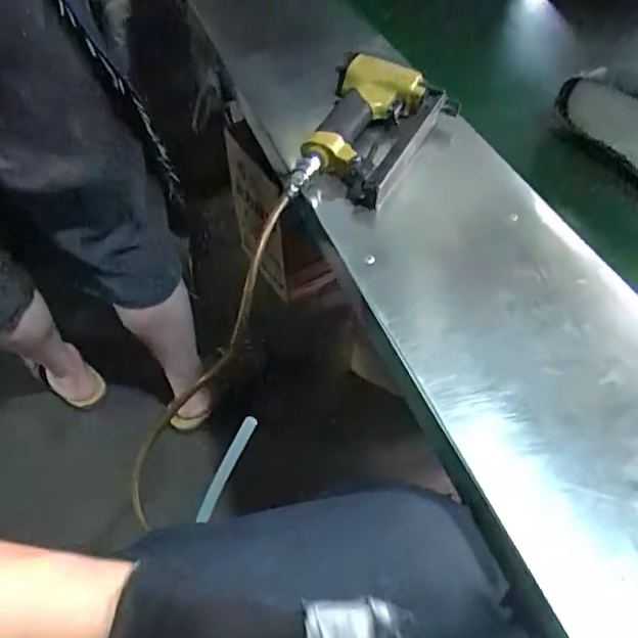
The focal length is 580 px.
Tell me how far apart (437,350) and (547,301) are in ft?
0.392

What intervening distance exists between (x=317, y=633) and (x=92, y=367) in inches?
39.15

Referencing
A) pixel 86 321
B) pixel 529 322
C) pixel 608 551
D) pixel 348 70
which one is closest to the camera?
pixel 608 551

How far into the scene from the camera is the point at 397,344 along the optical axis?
48.7cm

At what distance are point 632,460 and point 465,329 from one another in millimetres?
154

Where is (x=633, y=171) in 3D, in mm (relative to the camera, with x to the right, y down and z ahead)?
(352, -166, 652)

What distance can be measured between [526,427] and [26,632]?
1.114ft

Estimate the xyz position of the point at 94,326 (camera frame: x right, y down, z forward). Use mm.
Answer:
(-405, 14, 1051)

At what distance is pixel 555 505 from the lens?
400 millimetres

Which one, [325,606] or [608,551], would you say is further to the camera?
[608,551]

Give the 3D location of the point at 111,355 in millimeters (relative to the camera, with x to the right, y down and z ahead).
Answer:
(-408, 72, 1147)

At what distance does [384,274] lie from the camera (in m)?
0.540

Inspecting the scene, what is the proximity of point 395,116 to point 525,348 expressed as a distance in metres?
0.337

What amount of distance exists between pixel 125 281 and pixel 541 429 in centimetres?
71.2

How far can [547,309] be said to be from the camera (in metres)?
0.508

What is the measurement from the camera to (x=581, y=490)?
403mm

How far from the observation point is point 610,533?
38.5cm

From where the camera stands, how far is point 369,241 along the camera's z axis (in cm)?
56.4

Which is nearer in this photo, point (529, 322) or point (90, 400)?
point (529, 322)

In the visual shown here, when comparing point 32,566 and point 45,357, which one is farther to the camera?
point 45,357

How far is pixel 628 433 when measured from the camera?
1.396 ft

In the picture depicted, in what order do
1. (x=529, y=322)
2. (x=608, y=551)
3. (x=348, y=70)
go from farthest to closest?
(x=348, y=70) > (x=529, y=322) > (x=608, y=551)

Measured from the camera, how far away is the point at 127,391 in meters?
1.223
